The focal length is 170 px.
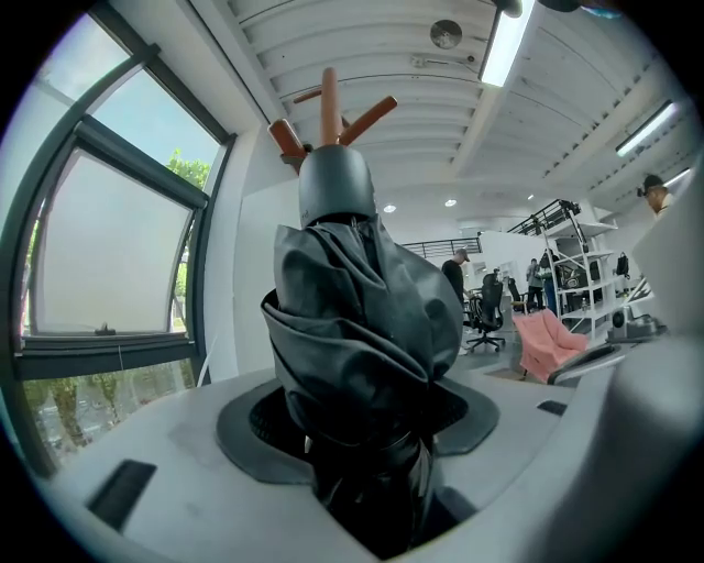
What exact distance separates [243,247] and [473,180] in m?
2.64

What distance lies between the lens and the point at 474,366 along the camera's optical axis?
67.97 inches

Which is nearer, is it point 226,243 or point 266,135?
point 226,243

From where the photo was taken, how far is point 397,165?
190.4cm

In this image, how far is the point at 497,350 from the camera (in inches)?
76.28

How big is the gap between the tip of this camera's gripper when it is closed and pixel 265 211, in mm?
845

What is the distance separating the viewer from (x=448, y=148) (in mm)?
1521

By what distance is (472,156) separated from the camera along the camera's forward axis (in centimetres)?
141.4

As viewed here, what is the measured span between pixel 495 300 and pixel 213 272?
3.14 metres

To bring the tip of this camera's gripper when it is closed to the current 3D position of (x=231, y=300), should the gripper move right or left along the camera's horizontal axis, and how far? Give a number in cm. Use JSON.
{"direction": "left", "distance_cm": 58.6}

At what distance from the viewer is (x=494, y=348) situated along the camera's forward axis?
6.824 ft

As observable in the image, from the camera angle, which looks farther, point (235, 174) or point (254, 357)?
point (235, 174)

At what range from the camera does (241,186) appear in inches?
30.43

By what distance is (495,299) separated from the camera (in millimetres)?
2029

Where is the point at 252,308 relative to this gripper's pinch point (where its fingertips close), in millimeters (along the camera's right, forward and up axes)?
(-454, 546, -68)

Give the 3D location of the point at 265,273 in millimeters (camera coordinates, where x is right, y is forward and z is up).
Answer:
(-383, 667, 33)

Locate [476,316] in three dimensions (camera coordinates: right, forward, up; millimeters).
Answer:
(1909, 2228, -554)

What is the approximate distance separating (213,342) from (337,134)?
3.176 ft

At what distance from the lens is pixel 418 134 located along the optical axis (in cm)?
136.3

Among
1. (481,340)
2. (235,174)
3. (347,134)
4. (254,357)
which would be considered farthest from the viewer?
(481,340)

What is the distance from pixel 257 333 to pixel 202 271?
51.2 centimetres

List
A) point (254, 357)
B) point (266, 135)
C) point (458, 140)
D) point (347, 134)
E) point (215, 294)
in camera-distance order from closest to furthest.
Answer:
point (347, 134), point (254, 357), point (215, 294), point (266, 135), point (458, 140)

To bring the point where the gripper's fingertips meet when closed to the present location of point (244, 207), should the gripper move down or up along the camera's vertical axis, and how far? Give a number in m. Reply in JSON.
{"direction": "up", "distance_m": 0.446}

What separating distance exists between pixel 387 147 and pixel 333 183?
211.9cm

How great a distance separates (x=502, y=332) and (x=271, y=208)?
12.091 ft

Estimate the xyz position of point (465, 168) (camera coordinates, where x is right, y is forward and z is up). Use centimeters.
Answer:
(141.8, 164.7, 143.2)
